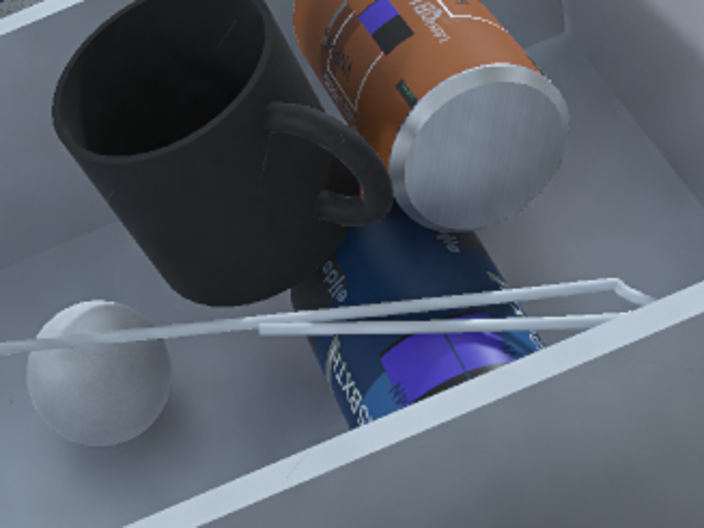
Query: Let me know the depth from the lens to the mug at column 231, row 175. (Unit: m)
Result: 0.497 meters
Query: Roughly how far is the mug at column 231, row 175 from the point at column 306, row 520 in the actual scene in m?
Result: 0.120 meters
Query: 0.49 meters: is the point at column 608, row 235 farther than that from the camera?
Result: Yes
